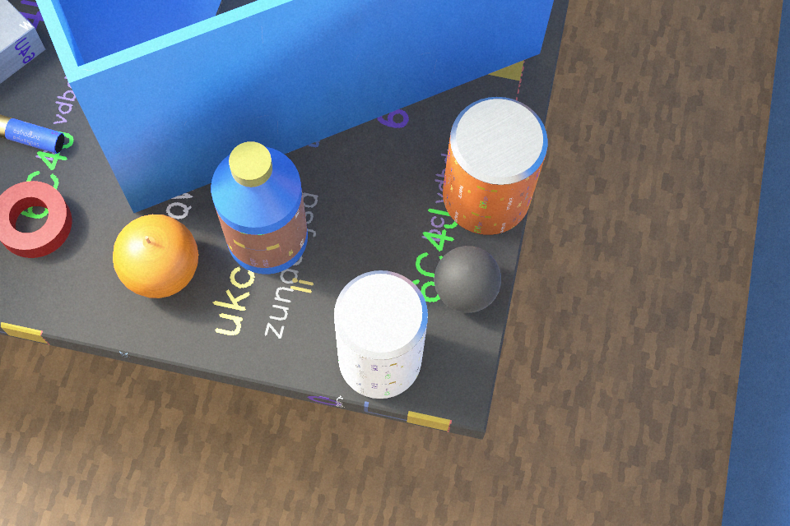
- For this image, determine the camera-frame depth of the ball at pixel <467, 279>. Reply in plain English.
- About 898 millimetres.
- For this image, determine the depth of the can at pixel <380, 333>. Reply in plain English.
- About 808 millimetres.
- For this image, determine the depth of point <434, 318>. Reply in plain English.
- About 941 millimetres.
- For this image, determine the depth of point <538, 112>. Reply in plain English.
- About 1008 millimetres.
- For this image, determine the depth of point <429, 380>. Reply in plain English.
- About 923 millimetres.
